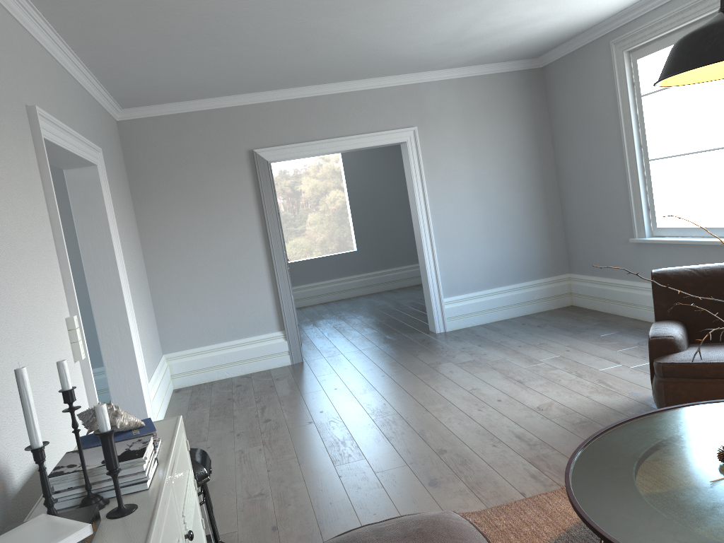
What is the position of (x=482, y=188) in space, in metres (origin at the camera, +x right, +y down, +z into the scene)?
(1.31, -0.86, 6.79)

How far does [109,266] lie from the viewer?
180 inches

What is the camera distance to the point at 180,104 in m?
6.03

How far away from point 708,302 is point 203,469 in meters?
2.90

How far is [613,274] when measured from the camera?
6.25 metres

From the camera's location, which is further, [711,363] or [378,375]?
[378,375]

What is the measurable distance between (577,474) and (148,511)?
132cm

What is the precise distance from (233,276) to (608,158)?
382 cm

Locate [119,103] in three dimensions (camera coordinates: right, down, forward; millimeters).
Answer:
(-2191, -1478, 5655)

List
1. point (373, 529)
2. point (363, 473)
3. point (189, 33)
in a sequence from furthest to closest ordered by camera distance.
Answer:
point (189, 33), point (363, 473), point (373, 529)

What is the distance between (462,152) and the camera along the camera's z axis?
672 cm

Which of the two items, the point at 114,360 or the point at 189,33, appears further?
the point at 114,360

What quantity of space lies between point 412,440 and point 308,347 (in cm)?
340

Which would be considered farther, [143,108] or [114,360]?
[143,108]

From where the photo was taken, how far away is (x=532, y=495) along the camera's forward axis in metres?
2.94

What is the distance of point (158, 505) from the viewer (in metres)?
1.68

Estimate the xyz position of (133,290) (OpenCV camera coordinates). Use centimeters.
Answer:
(-188, 19, 518)

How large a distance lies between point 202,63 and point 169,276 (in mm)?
2245

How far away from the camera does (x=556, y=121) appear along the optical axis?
6.76m

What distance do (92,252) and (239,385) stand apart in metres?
2.00

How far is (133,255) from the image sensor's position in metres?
5.49

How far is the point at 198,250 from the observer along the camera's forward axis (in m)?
6.20

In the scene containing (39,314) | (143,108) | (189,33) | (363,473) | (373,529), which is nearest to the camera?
(373,529)
